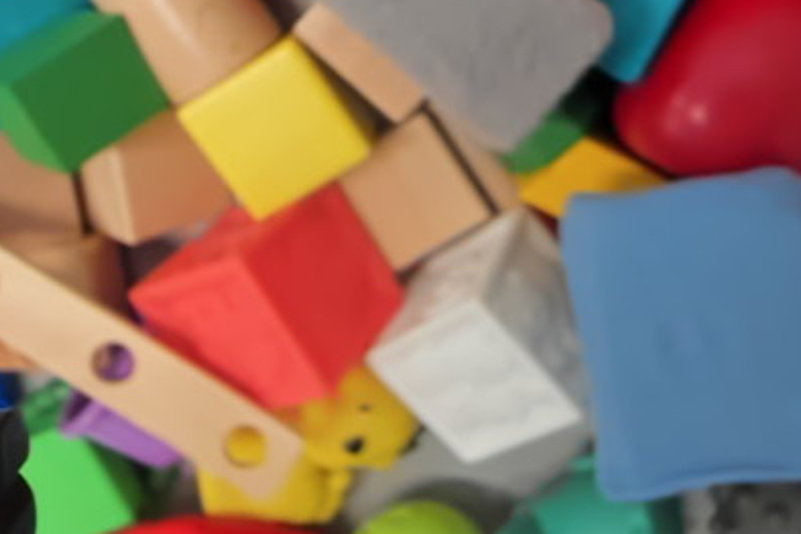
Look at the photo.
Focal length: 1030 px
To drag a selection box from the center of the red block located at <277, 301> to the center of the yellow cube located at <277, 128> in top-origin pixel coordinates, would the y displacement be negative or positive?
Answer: negative
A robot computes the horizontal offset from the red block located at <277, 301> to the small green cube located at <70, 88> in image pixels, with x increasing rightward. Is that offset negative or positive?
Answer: negative
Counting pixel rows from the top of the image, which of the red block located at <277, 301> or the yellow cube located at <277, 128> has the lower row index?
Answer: the yellow cube
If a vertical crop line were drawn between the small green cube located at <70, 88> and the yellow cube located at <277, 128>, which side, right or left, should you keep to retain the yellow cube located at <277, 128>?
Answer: right
